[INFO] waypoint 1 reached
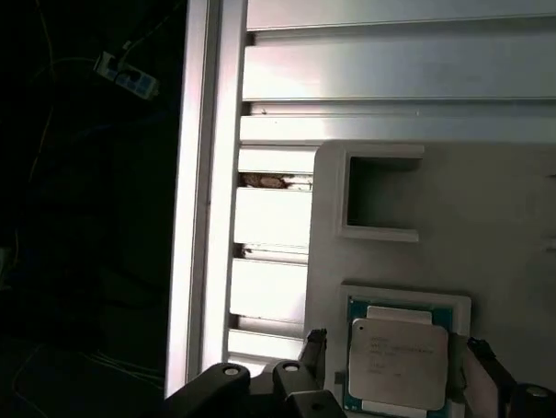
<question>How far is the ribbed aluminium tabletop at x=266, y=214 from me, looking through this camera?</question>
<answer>Relative to the camera, the ribbed aluminium tabletop at x=266, y=214 sits at a depth of 19.9 centimeters.</answer>
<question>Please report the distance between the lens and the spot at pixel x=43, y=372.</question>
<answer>The spot at pixel x=43, y=372 has a depth from the camera of 115.9 centimeters.</answer>
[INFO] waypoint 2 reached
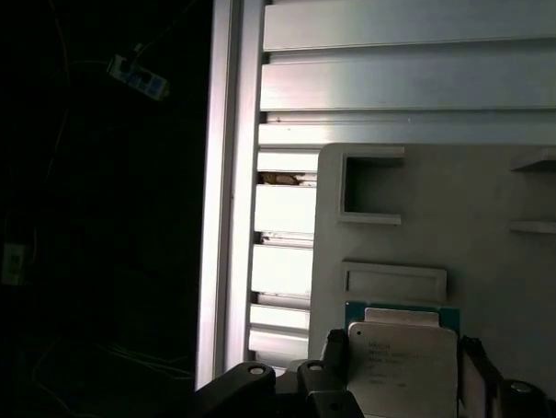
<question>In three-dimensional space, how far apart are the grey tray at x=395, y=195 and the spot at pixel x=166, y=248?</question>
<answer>Between the grey tray at x=395, y=195 and the spot at pixel x=166, y=248, the distance is 100.6 centimeters.</answer>
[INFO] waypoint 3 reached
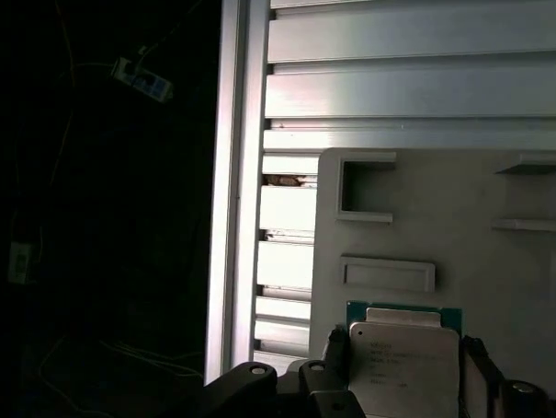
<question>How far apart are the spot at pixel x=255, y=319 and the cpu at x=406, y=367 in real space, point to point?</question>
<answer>The spot at pixel x=255, y=319 and the cpu at x=406, y=367 sit about 13.4 centimeters from each other.</answer>
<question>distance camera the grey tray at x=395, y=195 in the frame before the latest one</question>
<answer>The grey tray at x=395, y=195 in the frame before the latest one has a depth from the camera of 21.6 centimeters.</answer>
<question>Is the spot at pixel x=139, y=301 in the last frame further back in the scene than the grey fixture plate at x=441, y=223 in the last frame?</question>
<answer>yes</answer>
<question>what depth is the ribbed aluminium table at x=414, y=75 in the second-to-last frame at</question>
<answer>The distance between the camera and the ribbed aluminium table at x=414, y=75 in the second-to-last frame comes out to 21.9 centimeters.</answer>
